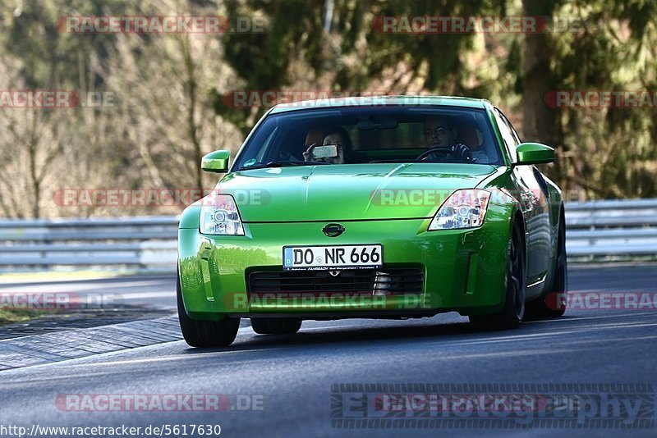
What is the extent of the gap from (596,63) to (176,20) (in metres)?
21.6

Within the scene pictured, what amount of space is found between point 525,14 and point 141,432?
119ft

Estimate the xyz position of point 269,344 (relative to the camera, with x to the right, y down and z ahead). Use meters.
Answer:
(-0.37, 0.80, 18.77)

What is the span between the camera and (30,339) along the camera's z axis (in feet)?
66.0

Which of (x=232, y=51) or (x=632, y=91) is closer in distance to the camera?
(x=632, y=91)

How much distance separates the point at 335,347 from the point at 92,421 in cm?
502

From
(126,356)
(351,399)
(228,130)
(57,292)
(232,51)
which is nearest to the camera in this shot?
(351,399)

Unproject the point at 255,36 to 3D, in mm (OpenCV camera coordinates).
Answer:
(-1451, -3648, 58906)

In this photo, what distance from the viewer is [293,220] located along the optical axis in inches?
682

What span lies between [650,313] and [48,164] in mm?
56407

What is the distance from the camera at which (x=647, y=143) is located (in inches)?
1960

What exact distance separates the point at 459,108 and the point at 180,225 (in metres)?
3.12

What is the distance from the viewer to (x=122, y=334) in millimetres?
21156

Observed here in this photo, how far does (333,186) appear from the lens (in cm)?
1780

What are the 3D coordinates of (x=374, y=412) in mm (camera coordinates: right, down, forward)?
(190, 807, 12312)

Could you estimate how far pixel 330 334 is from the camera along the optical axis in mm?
20172

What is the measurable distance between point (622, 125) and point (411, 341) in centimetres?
3298

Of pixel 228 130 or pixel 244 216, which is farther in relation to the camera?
pixel 228 130

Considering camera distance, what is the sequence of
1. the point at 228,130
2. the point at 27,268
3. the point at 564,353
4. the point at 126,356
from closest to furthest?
the point at 564,353 → the point at 126,356 → the point at 27,268 → the point at 228,130

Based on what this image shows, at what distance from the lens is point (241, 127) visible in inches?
2302

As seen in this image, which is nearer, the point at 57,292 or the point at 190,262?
the point at 190,262

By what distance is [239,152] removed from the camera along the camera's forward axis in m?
20.4

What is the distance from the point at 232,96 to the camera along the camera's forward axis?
5856cm
